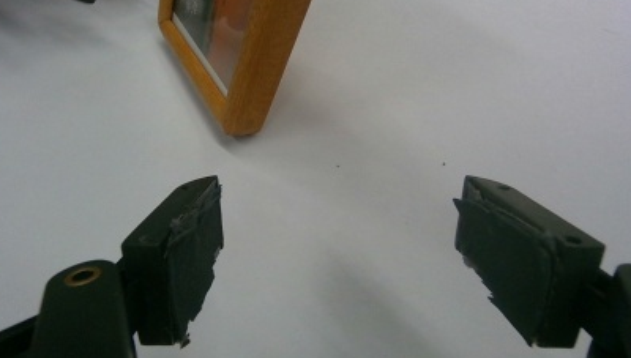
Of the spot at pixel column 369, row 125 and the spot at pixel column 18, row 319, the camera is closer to the spot at pixel column 18, row 319.
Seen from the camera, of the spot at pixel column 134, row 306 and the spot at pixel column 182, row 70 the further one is the spot at pixel column 182, row 70.
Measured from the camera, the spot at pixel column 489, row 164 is 18.3 cm away.
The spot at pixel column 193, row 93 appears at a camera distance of 21.0 cm.
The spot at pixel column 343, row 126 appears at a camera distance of 19.6 cm.
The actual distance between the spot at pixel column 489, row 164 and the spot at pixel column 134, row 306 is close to 17.6 cm.
